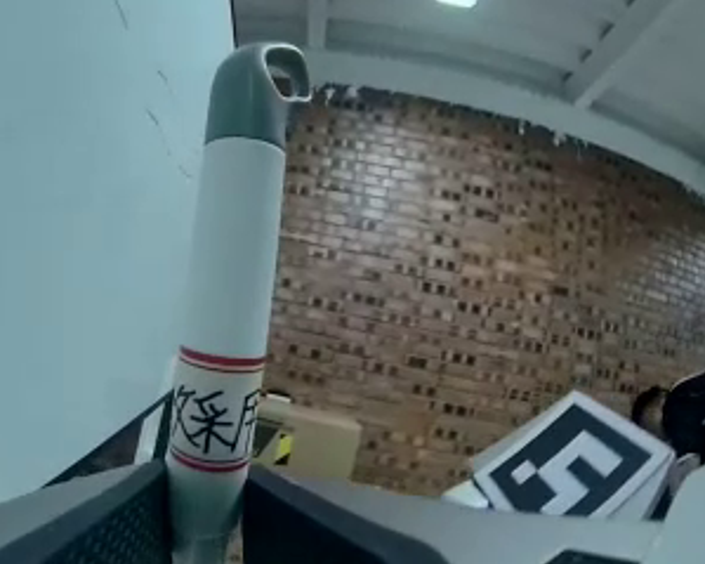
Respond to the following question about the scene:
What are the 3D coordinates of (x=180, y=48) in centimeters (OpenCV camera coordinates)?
(-21.5, -33.7, 40.5)

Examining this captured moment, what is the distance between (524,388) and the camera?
184.7cm

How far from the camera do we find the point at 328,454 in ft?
4.272

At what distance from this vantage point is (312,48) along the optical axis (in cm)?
191.1

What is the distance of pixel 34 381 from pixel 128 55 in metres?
0.338

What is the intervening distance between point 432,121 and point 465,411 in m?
1.483

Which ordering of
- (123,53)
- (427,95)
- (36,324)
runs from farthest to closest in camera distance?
(427,95) > (123,53) > (36,324)

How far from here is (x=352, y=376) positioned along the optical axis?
1694 millimetres

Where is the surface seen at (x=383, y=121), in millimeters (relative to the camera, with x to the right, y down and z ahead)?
(199, -850, 1905)

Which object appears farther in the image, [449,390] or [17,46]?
[449,390]

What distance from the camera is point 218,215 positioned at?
7.9 centimetres

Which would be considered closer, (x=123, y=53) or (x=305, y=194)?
(x=123, y=53)

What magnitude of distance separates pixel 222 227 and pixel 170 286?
2.045 feet

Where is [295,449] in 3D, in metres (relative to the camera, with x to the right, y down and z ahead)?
(-0.181, 0.634, 1.282)

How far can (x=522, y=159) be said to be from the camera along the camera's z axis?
201.9cm

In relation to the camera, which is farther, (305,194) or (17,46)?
(305,194)

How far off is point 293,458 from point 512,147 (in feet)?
6.340

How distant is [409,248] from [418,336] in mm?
418

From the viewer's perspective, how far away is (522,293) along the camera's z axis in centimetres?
190.6

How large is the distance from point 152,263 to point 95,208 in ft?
0.702

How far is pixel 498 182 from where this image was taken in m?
1.969

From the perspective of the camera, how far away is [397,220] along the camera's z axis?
183.6 centimetres

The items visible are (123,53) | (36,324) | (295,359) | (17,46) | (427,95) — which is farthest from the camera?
(427,95)
